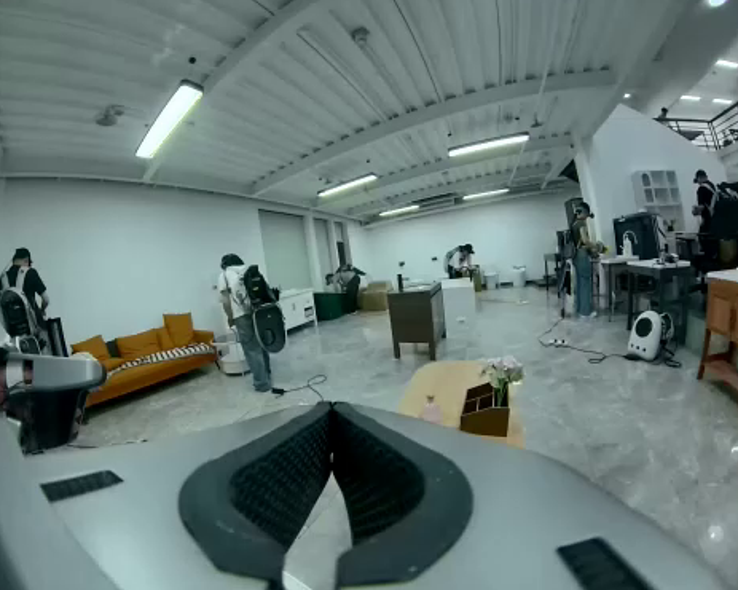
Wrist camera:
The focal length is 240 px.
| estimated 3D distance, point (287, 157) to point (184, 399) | 358.3 cm. |
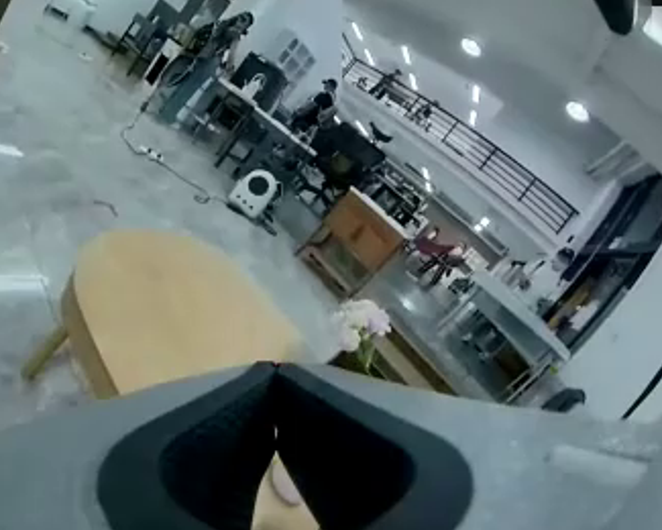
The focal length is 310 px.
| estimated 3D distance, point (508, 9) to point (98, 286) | 340.7 cm. |
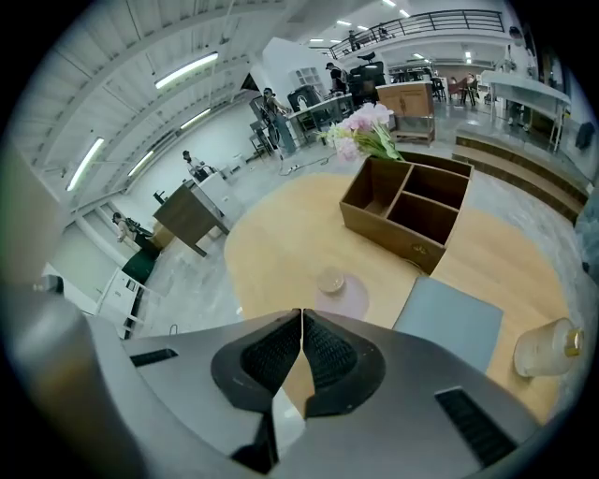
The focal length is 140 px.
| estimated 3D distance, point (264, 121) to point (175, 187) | 384.6 cm. |
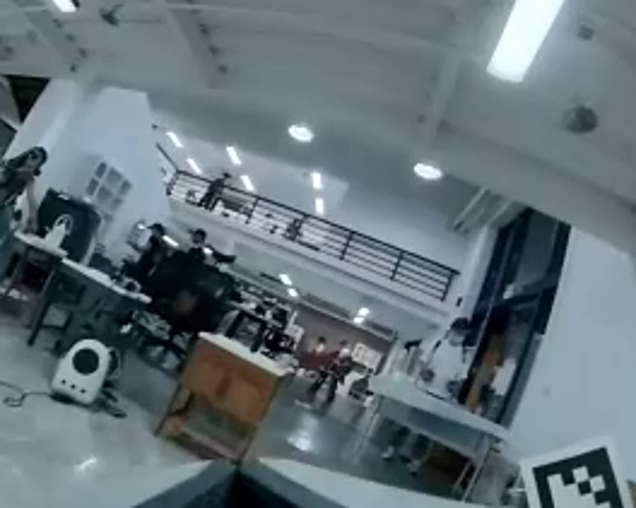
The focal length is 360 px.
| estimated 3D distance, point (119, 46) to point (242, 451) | 393.5 cm. |
